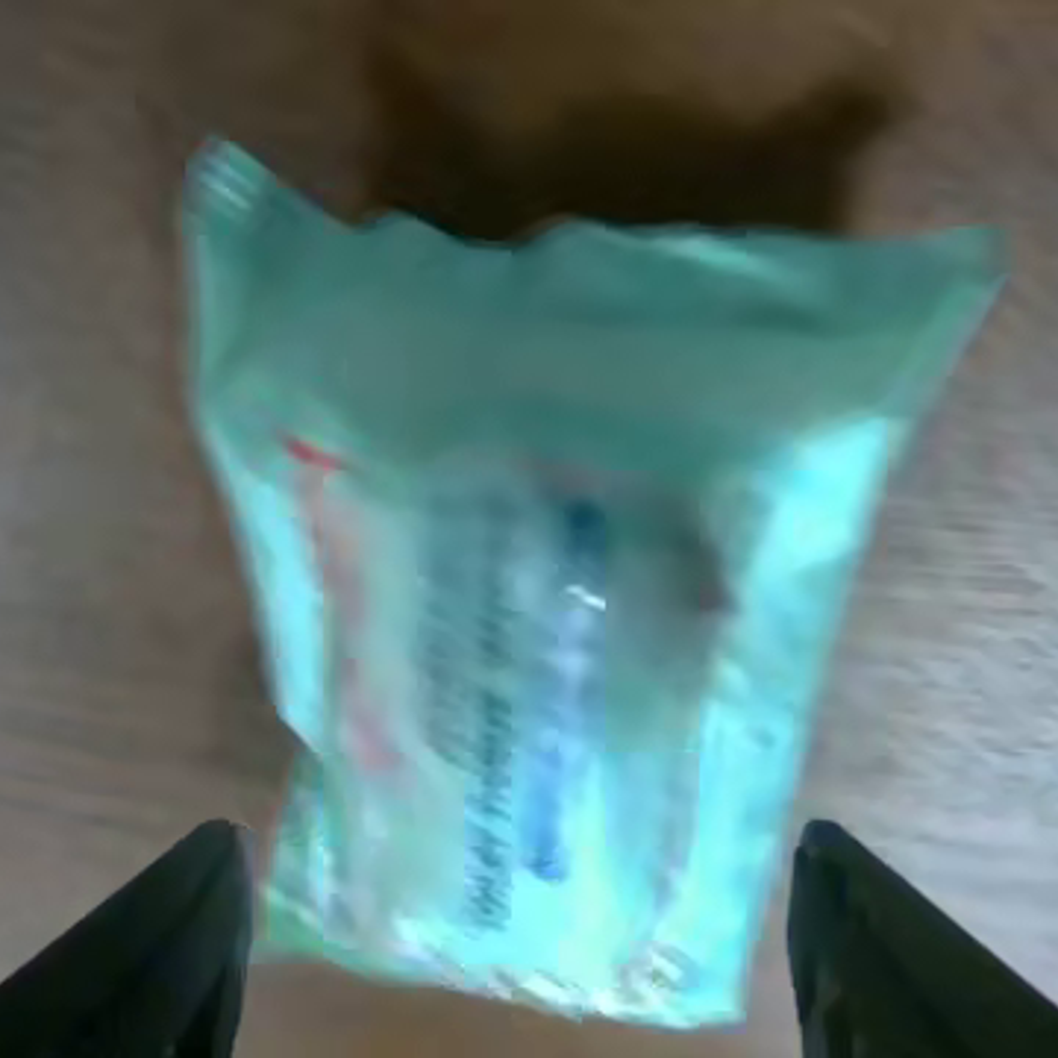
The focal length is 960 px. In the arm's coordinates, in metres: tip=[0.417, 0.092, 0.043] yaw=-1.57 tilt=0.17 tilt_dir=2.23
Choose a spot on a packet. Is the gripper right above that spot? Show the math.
Packet: at (556, 648)
Spot straight below the gripper: (513, 806)
Gap right in the image: about 0.004 m
Gap up in the image: about 0.020 m
Image right, in the arm's axes = (cos(yaw), sin(yaw)) = (cos(-1.57), sin(-1.57)) = (0.001, -1.000)
Image up, in the arm's axes = (-sin(yaw), cos(yaw)) = (1.000, 0.001)
Move = gap right * image right + gap up * image up = 0.004 * (0.001, -1.000) + 0.020 * (1.000, 0.001) = (0.020, -0.004) m
New position = tip + move = (0.417, 0.092) + (0.020, -0.004) = (0.437, 0.088) m
Distance to move = sqrt(0.020^2 + (-0.004)^2) = 0.02040 m
Lined up (within 0.02 m)? 0.02040 >= 0.02, so no
